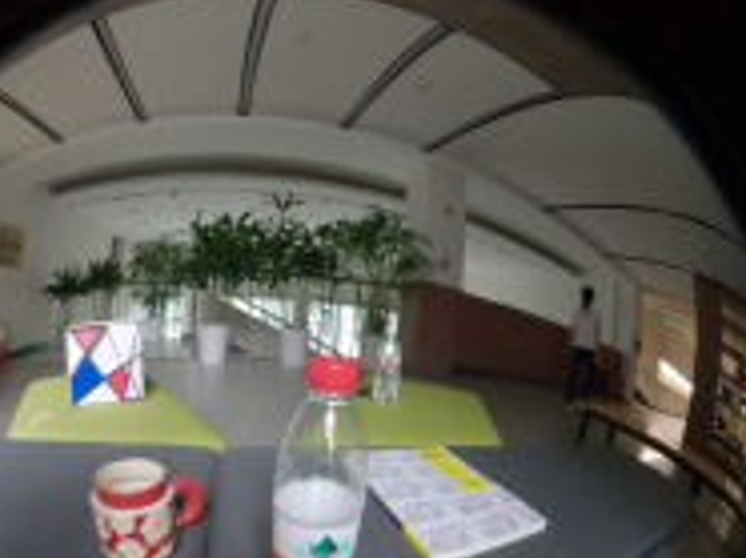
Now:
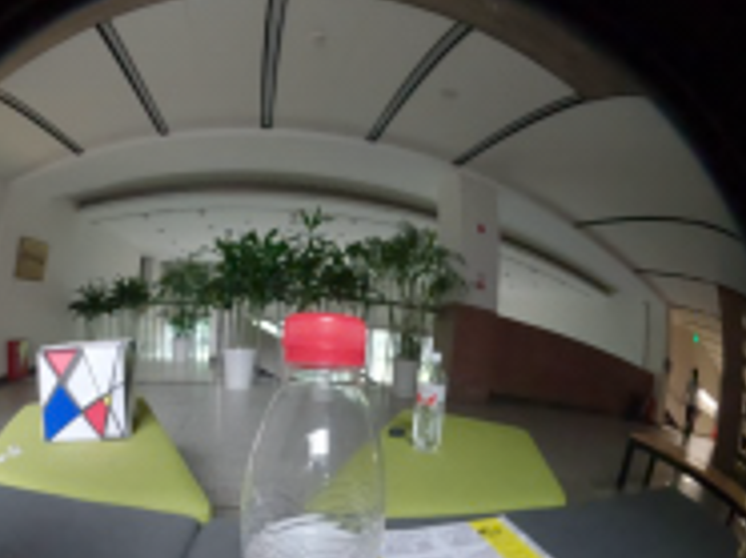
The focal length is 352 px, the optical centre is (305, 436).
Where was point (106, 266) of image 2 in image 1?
[80, 249]
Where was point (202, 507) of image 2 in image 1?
[219, 443]
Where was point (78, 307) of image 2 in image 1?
[53, 290]
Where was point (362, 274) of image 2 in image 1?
[331, 254]
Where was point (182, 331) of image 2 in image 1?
[154, 310]
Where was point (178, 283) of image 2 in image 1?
[150, 263]
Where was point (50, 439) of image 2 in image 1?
[76, 403]
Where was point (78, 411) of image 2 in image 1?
[101, 379]
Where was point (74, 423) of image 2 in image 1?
[97, 389]
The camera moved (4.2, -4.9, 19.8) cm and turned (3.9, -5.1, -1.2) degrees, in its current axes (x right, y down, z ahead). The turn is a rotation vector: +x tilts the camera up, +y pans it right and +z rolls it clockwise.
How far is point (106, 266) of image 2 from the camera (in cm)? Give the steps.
In image 1: (80, 249)
Lens distortion: too large to triangulate
Depth by eye ≈ 573.0 cm
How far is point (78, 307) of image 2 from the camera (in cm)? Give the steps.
In image 1: (53, 290)
Lens distortion: too large to triangulate
Depth by eye ≈ 493.4 cm
